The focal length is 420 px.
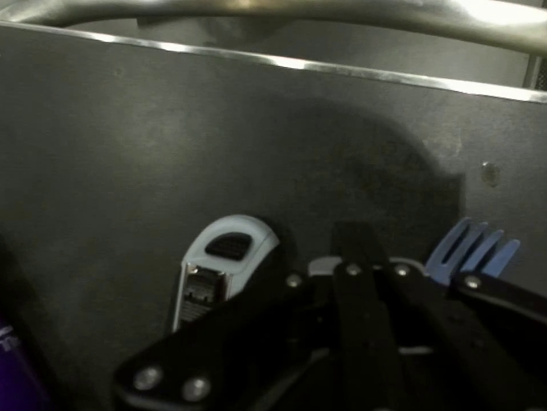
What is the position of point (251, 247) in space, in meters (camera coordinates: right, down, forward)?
(-0.010, 0.019, 0.189)

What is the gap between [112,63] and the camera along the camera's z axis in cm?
20.9

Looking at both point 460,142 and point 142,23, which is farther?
point 142,23

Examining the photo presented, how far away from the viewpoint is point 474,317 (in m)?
0.097

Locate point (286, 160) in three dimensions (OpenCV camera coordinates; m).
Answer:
(0.006, -0.021, 0.196)

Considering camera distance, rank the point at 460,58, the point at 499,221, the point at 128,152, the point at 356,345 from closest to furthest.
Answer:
the point at 356,345
the point at 499,221
the point at 128,152
the point at 460,58

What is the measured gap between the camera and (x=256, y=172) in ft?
0.656

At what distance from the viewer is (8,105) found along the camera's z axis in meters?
0.222

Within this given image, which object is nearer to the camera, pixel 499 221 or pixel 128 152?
pixel 499 221

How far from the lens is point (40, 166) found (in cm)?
22.3

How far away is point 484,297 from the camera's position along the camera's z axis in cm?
11.2

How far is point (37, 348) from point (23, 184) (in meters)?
0.092

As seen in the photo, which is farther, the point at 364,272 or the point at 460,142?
the point at 460,142

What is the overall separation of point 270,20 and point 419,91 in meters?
0.148

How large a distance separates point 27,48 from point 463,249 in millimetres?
233

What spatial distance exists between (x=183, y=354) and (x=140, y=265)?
137 mm

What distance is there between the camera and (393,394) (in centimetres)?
7.1

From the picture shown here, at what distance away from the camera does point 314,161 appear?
194 mm

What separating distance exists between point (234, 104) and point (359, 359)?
0.145 meters

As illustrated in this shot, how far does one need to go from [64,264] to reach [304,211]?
0.134 metres

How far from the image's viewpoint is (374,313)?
98mm

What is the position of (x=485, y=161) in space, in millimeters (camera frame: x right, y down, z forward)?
(91, -19, 179)

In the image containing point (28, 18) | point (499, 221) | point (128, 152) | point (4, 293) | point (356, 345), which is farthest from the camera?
point (28, 18)
